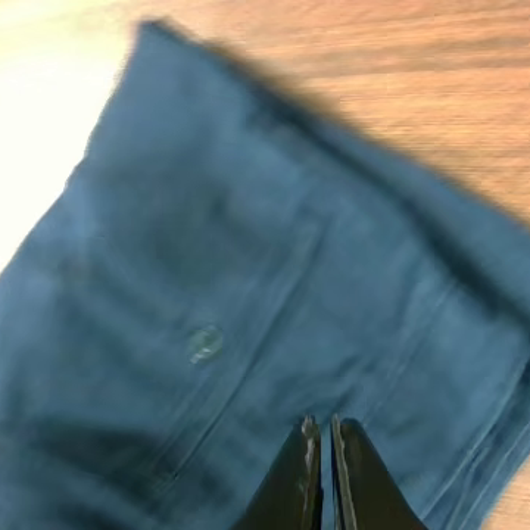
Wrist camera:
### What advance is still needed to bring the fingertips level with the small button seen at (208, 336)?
around 11.3 cm

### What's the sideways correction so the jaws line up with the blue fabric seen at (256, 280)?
3.6 cm to the left

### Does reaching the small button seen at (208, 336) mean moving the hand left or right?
left

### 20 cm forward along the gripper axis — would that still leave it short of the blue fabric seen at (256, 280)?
no

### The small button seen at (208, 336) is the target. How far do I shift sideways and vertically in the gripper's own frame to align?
5.9 cm to the left / 5.0 cm down

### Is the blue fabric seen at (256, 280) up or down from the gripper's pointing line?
down

